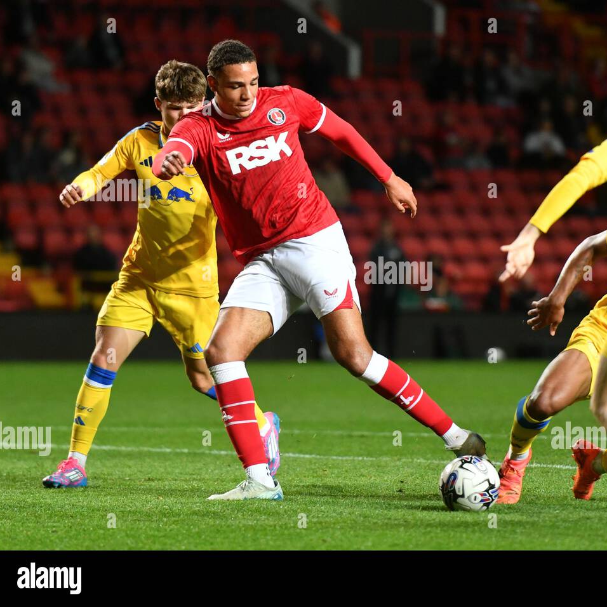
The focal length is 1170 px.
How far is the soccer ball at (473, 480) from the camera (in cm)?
522.7
